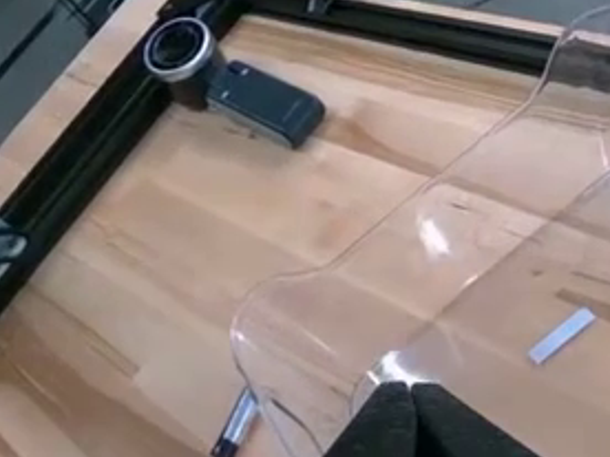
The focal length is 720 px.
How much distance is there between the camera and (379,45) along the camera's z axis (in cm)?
57.7

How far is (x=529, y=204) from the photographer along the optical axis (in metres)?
0.43

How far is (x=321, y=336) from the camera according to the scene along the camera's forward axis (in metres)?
0.45

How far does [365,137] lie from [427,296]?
5.82 inches

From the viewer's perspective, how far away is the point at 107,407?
497 mm

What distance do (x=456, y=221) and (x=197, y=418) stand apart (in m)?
0.21

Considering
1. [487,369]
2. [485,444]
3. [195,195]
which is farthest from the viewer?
[195,195]

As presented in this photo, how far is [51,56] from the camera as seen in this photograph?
277.4 cm

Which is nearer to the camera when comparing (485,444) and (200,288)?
(485,444)

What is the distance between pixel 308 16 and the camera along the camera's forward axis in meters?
0.62

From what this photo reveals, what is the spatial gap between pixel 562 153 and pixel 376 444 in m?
0.40

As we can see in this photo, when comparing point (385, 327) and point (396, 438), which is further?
point (385, 327)

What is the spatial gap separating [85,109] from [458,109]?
367 mm

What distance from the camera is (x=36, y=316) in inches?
23.08

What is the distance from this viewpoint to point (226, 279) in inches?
20.23

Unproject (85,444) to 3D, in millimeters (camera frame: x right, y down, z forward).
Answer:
(-149, 148, 487)

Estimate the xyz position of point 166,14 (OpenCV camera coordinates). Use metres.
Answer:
(-0.129, -0.202, 0.711)

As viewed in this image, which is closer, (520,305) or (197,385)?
(520,305)

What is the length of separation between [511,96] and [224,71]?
23.8 centimetres

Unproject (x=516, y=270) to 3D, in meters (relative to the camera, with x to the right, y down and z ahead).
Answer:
(0.123, 0.025, 0.411)

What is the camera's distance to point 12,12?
3.11 meters

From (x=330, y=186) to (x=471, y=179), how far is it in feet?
0.34

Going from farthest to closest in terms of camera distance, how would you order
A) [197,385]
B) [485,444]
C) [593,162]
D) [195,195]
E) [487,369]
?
[195,195]
[197,385]
[593,162]
[487,369]
[485,444]
